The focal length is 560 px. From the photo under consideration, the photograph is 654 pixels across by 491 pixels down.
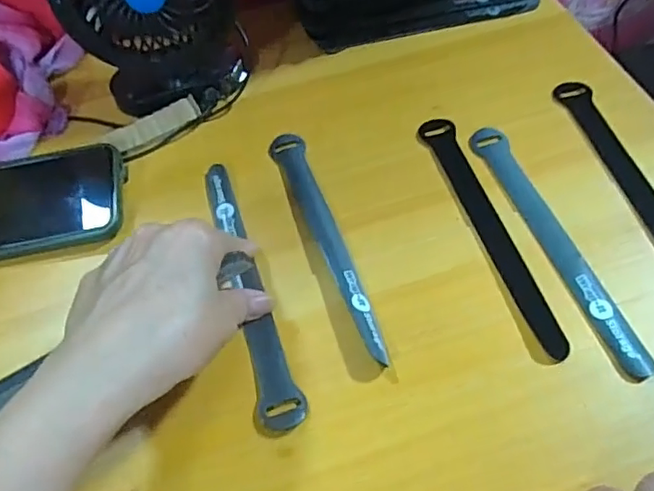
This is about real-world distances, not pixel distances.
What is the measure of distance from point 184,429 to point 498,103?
32.0cm

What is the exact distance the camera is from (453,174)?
0.397 m

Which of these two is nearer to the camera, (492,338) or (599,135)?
(492,338)

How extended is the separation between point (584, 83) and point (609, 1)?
322 mm

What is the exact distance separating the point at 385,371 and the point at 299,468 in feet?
0.231

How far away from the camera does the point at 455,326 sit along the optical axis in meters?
0.332

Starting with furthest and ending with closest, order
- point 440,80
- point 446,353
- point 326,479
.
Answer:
1. point 440,80
2. point 446,353
3. point 326,479

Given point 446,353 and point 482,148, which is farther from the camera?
point 482,148

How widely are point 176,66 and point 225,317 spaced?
239mm

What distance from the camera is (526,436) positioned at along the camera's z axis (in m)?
0.296

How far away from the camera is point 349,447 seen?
298 mm

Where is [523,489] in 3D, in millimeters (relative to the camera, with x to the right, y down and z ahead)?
(99, 123, 282)

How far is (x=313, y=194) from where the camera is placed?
0.395m

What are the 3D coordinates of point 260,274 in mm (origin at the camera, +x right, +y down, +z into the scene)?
(-43, 19, 362)

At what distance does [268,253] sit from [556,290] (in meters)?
0.183

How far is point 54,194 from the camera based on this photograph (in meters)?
0.635

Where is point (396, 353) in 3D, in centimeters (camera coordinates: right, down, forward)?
(4.1, 6.3, 32.7)

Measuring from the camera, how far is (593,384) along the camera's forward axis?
0.308 m

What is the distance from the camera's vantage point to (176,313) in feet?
0.844

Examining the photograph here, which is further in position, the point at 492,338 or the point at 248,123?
the point at 248,123

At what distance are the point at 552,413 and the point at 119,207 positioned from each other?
303 mm

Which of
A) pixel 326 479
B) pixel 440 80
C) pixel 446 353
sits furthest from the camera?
pixel 440 80

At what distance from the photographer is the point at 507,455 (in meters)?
0.291
